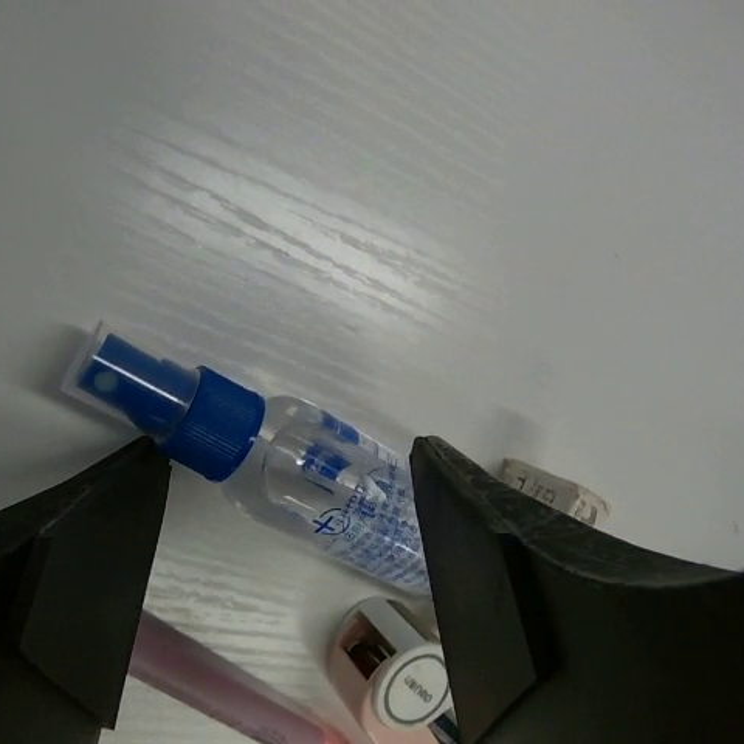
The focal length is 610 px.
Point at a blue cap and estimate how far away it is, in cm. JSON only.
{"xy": [203, 417], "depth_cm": 13.1}
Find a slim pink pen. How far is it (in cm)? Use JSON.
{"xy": [172, 662], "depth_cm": 15.3}
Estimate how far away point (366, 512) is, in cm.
15.3
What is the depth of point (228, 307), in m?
0.15
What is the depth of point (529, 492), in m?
0.18
